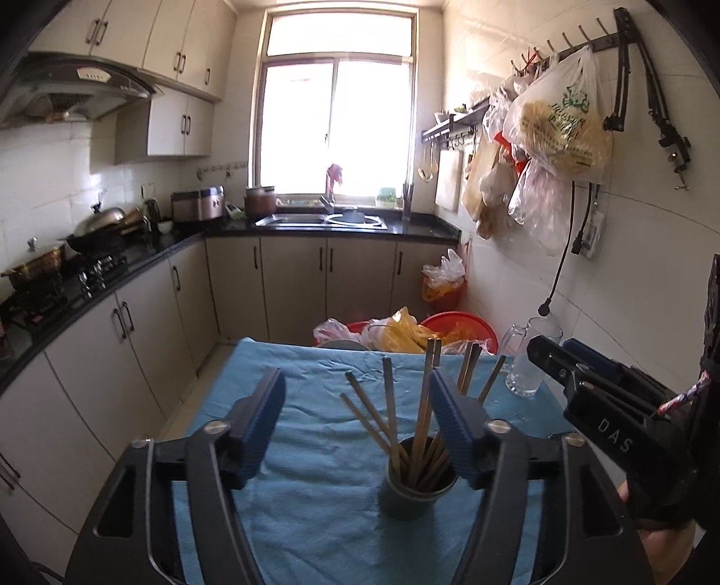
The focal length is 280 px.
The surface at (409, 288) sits one hundred fifty-four centimetres from the camera.
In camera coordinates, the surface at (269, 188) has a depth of one hundred sixty-five centimetres.
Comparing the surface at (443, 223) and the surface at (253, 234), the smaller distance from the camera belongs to the surface at (253, 234).
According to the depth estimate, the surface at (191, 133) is one hundred thirty-four centimetres from the camera.
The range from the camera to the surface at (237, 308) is one hundred sixty-one centimetres.
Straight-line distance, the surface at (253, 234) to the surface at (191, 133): ninety-one centimetres.
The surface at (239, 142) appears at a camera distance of one hundred sixty-four centimetres.
